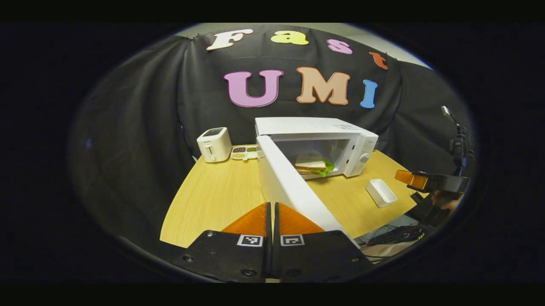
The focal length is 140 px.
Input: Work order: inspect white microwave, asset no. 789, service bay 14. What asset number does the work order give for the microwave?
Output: The microwave's asset number is 789.
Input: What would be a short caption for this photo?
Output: Gripper facing an open microwave
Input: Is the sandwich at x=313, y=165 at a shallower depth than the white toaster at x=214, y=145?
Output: yes
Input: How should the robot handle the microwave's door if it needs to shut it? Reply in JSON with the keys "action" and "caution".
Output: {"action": "push the door gently along its hinge arc until it closes", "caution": "keep the gripper and the food clear of the gap"}
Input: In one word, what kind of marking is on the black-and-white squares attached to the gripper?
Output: Fiducial
